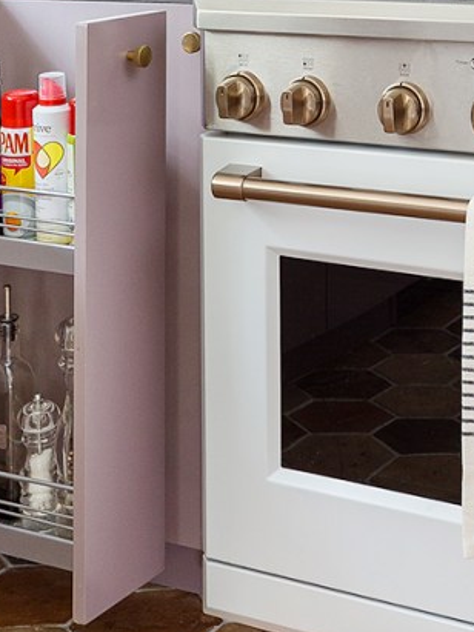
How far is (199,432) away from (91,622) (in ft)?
1.06

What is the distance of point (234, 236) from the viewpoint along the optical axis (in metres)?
2.00

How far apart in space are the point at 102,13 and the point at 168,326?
444 mm

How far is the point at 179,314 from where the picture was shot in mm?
2135

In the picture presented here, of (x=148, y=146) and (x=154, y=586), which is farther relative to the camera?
(x=154, y=586)

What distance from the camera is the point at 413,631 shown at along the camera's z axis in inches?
78.1

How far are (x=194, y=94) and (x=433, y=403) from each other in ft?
1.67

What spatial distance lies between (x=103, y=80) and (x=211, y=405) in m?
0.47

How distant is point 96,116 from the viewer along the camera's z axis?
6.12ft

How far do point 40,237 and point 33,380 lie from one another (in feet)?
0.96

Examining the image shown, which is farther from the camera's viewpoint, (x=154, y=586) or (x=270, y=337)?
(x=154, y=586)

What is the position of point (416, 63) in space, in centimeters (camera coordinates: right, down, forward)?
(21, -30, 182)

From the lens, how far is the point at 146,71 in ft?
6.41

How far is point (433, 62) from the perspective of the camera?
5.93ft

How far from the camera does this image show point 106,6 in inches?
83.3

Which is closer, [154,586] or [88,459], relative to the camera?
[88,459]

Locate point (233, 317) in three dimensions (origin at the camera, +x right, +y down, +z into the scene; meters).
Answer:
(-0.01, 0.00, 2.03)

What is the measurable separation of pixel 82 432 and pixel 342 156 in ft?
1.54

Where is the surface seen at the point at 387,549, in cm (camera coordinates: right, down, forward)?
(19, 29, 198)

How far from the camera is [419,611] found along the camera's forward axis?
198cm

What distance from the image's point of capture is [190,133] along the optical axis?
2.06 metres
